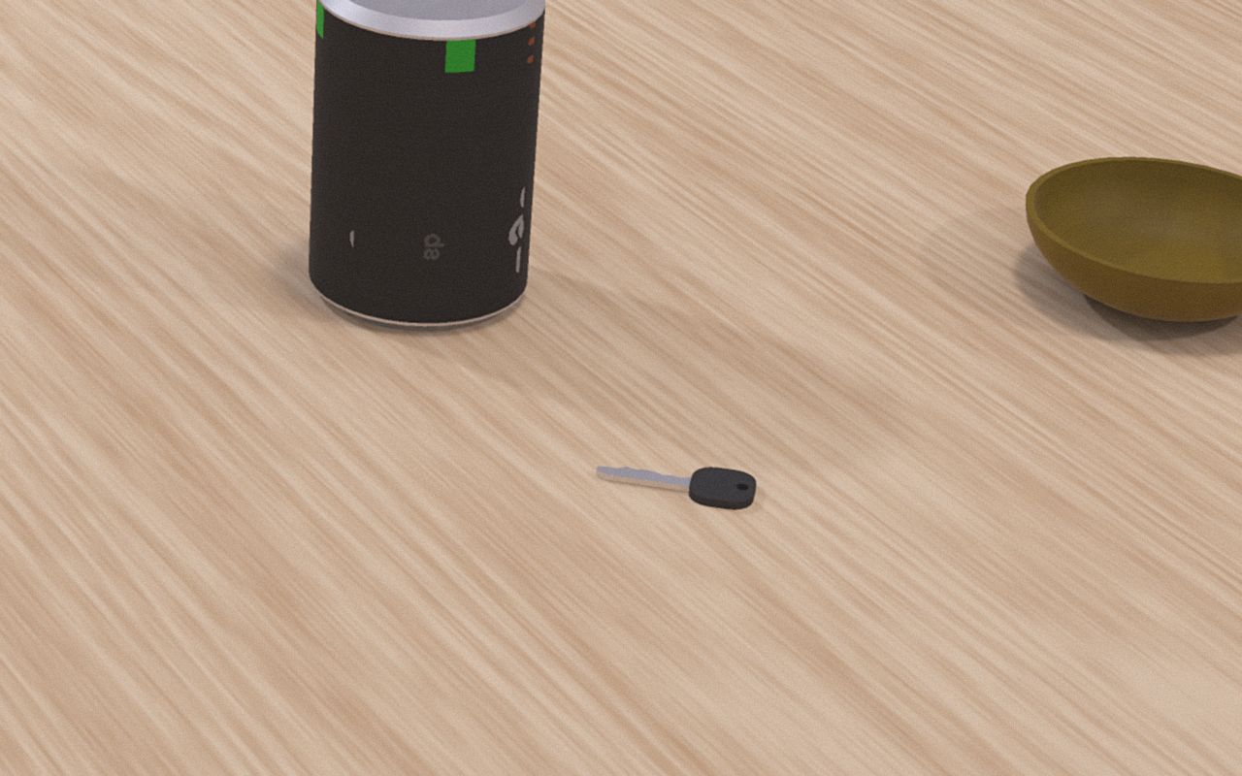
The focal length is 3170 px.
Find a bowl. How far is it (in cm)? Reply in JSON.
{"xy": [1144, 235], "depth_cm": 114.1}
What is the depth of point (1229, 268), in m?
1.124
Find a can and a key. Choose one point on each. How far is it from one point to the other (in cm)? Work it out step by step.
Can: pixel (424, 158), depth ≈ 101.3 cm
Key: pixel (699, 486), depth ≈ 96.4 cm
Difference in the image plane ≈ 13.5 cm
Depth difference = 101.3 - 96.4 = 4.9 cm
Distance = sqrt(difference in the image plane^2 + depth difference^2) = sqrt(13.5^2 + 4.9^2) = 14.4 cm
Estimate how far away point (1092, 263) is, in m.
1.067
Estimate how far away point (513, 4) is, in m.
1.012
